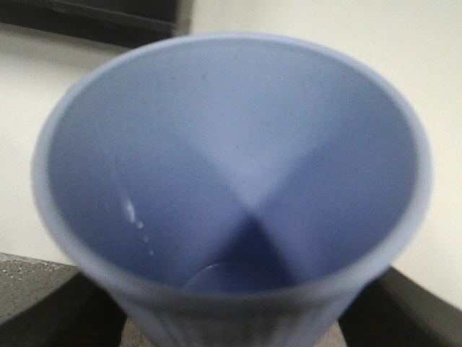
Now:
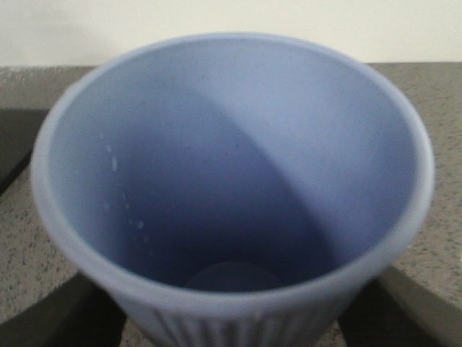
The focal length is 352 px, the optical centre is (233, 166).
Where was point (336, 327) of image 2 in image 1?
on the gripper
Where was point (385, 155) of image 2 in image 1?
moved
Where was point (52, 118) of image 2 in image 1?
moved
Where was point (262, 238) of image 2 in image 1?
moved
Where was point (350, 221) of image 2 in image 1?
moved
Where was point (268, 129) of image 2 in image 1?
moved
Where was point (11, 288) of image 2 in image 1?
out of view
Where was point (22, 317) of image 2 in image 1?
on the gripper
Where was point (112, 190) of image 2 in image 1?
moved
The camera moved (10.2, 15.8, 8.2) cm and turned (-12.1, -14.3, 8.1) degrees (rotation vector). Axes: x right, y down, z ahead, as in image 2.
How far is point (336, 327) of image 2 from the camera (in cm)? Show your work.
Match in image 1: it moves with the camera, so can't triangulate
Depth ~ 7.4 cm
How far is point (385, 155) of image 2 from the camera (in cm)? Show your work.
Match in image 1: it moved, so can't triangulate
Depth ~ 8.2 cm
